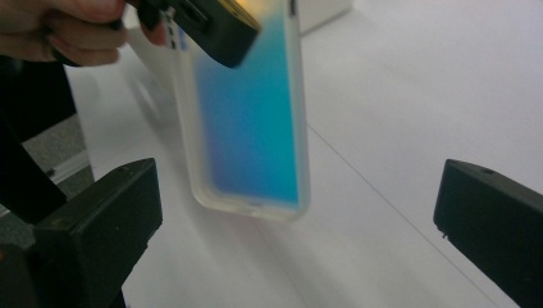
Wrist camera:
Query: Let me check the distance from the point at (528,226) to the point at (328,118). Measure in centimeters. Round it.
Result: 21 centimeters
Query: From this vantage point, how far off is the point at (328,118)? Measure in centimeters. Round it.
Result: 27 centimeters
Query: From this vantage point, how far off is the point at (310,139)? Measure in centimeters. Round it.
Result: 26 centimeters
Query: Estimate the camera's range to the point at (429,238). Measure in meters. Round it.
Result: 0.19 meters
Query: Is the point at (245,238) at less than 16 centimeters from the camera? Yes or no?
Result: no
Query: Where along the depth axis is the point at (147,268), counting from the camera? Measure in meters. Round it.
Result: 0.21 meters
